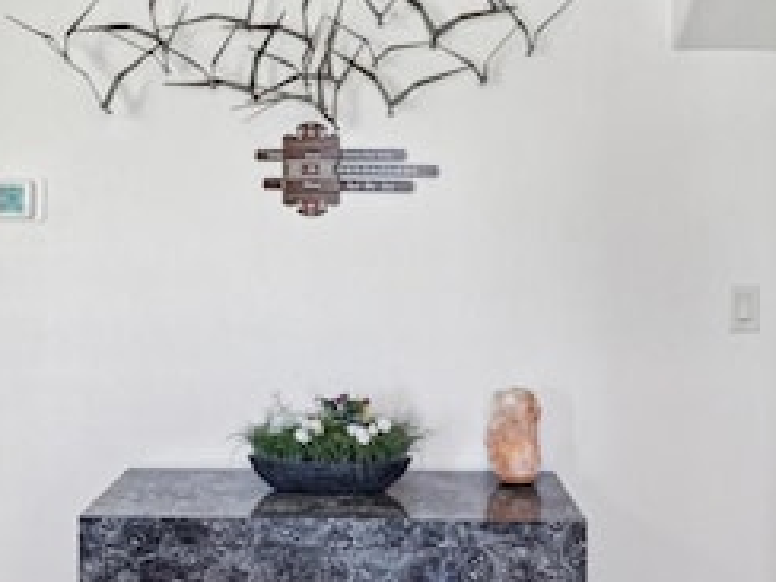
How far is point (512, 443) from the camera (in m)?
2.586
